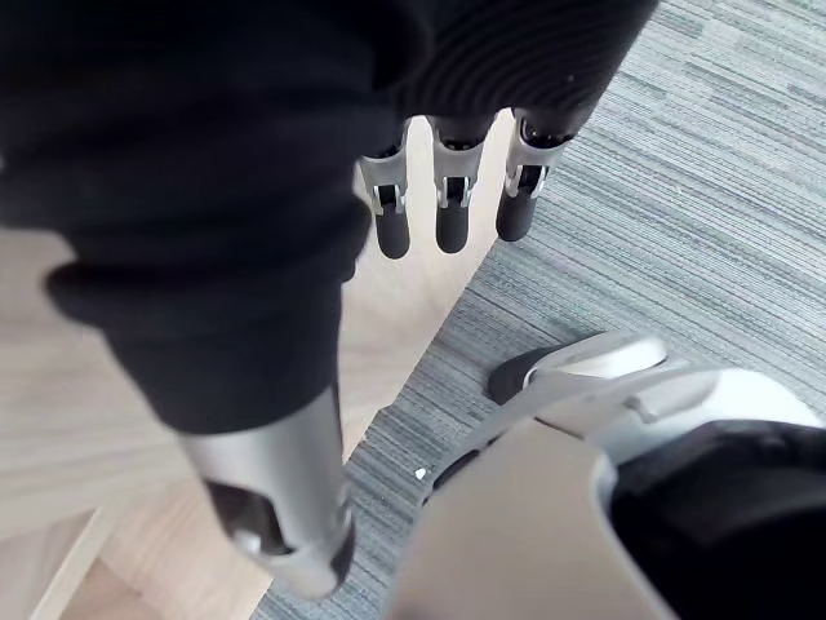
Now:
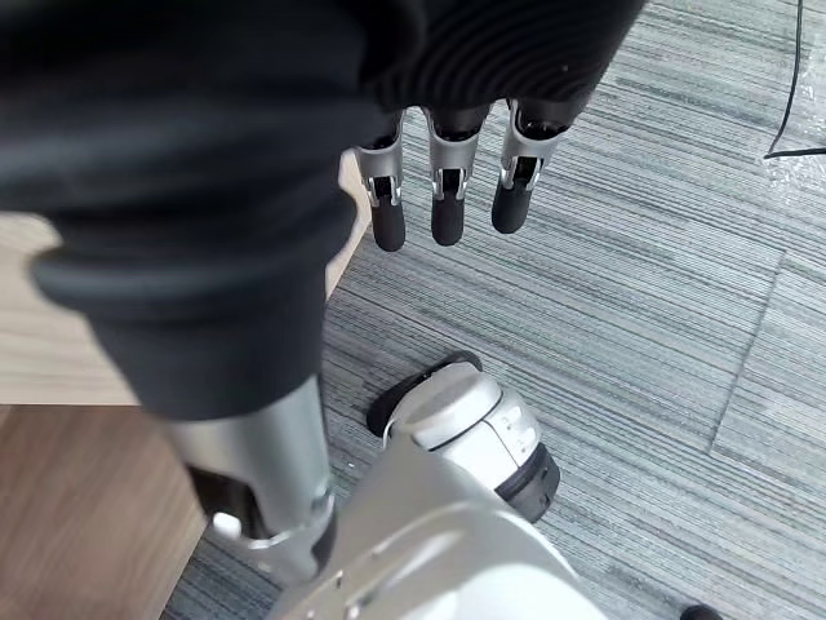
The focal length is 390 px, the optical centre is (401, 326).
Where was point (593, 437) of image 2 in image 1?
hidden
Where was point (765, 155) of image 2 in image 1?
out of view
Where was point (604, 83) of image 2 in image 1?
[773, 90]
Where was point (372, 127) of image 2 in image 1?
on the gripper
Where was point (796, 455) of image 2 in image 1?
out of view
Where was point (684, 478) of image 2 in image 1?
hidden
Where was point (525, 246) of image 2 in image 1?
[673, 262]
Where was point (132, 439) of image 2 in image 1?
hidden
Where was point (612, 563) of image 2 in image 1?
hidden
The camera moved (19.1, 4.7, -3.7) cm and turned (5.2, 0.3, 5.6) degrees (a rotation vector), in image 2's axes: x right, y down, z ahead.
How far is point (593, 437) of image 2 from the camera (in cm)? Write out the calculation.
Same point in image 1: hidden, so can't triangulate
Depth ≈ 55.1 cm
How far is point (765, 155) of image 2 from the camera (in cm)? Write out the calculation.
Same point in image 1: out of view, so can't triangulate
Depth ≈ 59.0 cm
